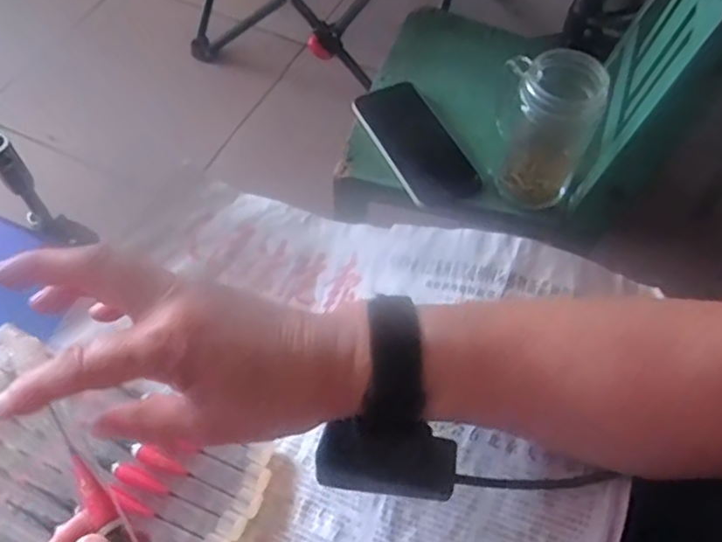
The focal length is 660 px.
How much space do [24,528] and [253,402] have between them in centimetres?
20.1

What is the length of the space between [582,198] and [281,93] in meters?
0.647

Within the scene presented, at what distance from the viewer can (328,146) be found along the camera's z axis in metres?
1.158

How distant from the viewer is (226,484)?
395 mm

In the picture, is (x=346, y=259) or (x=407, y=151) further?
(x=407, y=151)

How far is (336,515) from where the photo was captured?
1.244 feet

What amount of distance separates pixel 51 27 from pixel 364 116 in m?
1.454

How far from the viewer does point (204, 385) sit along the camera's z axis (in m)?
0.282

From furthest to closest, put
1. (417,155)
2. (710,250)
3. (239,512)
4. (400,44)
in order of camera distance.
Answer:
1. (710,250)
2. (400,44)
3. (417,155)
4. (239,512)

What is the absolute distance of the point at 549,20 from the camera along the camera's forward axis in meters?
1.272

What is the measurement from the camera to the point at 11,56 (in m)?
1.860

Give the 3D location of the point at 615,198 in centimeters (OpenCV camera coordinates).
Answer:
(24.6, -7.0, 64.0)

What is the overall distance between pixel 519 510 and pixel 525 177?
1.331ft

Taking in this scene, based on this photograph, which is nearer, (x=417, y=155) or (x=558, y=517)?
(x=558, y=517)

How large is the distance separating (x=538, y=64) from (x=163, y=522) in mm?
492

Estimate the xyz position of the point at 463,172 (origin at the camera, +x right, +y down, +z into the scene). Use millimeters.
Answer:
(106, -102, 687)

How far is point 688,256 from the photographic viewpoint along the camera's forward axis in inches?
44.49

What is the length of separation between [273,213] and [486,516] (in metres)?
0.263

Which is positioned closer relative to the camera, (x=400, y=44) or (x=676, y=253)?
(x=400, y=44)

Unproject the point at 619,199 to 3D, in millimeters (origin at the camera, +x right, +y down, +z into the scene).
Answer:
(250, -69, 643)

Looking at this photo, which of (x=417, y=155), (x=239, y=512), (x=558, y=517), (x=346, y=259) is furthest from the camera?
(x=417, y=155)

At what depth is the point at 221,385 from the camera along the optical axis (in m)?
0.283

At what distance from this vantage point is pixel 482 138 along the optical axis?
0.754 m
